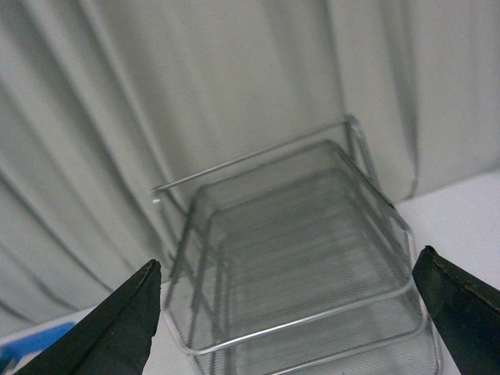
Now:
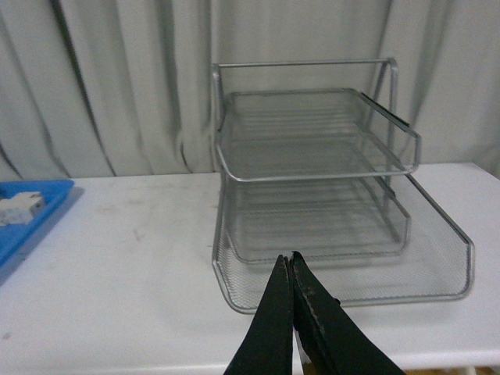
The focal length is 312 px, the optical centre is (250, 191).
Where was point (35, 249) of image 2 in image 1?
out of view
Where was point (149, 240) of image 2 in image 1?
out of view
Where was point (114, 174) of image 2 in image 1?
hidden
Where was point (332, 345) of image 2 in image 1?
on the gripper
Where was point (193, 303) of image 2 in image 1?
out of view
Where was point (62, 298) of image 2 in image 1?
out of view
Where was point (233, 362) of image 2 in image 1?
on the gripper
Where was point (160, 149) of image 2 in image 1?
hidden
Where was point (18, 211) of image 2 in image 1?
out of view
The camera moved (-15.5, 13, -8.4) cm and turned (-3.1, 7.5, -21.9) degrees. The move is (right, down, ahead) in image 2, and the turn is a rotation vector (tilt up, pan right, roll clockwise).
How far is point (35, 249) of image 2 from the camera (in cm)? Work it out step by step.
Same point in image 1: out of view, so can't triangulate
Depth by eye ≈ 52.1 cm
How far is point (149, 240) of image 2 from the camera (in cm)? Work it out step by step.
Same point in image 1: out of view, so can't triangulate
Depth by eye ≈ 53.2 cm
